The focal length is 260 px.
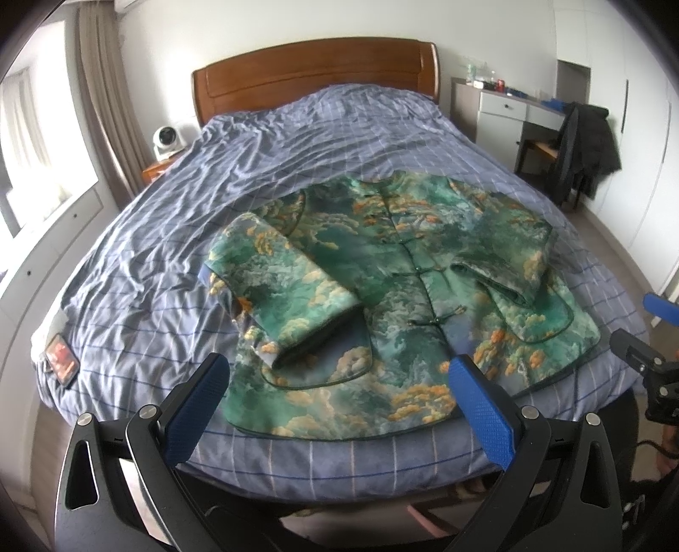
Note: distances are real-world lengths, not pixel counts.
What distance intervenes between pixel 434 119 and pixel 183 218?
4.383 ft

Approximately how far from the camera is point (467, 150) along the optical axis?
0.89 meters

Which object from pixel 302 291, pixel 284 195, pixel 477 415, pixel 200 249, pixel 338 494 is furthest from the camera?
pixel 284 195

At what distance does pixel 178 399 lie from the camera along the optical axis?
0.07m

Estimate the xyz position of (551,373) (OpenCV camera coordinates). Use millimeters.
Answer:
(283, 121, 246)

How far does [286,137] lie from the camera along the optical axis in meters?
1.17

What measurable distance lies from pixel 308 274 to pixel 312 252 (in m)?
0.09

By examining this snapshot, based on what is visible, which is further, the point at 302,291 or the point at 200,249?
the point at 200,249

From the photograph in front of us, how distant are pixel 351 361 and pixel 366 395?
0.05 meters

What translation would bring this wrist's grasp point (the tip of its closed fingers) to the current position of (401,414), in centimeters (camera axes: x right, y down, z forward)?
(7.1, 11.3, 13.2)

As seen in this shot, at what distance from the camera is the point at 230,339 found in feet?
1.21

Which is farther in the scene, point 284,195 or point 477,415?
point 284,195

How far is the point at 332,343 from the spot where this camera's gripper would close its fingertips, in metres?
0.20

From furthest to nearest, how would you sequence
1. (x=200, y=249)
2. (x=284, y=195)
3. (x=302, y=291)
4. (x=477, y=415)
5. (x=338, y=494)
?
1. (x=284, y=195)
2. (x=200, y=249)
3. (x=302, y=291)
4. (x=338, y=494)
5. (x=477, y=415)

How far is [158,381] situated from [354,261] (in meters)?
0.38

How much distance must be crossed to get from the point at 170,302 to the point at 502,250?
62.6 cm

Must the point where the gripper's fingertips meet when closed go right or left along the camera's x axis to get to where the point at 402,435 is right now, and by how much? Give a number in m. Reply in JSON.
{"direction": "right", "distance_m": 0.076}

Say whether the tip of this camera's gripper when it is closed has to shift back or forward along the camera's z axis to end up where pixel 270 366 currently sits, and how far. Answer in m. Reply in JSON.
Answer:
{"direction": "forward", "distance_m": 0.173}

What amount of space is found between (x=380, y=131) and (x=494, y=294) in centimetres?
106.1

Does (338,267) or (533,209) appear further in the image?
(533,209)

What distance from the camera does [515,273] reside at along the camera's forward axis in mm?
357

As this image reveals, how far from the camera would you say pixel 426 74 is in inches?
55.28

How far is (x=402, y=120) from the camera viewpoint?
1.22 metres

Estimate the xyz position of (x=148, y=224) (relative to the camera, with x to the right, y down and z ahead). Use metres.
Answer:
(-0.584, -0.178, 0.646)

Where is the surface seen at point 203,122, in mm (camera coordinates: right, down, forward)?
(-1057, -1259, 1601)

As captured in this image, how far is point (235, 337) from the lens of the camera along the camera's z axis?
370 mm

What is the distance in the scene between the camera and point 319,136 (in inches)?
43.62
